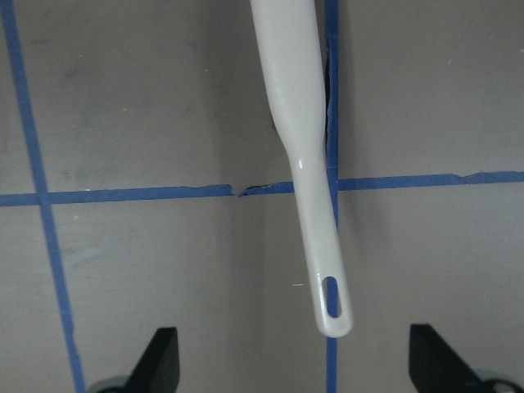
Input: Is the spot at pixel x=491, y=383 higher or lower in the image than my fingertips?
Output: lower
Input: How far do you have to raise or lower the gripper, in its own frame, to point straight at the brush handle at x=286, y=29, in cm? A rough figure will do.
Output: up 16 centimetres
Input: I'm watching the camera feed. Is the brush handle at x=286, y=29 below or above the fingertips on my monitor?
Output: above
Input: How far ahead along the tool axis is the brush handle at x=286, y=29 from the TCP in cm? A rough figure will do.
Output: approx. 9 centimetres
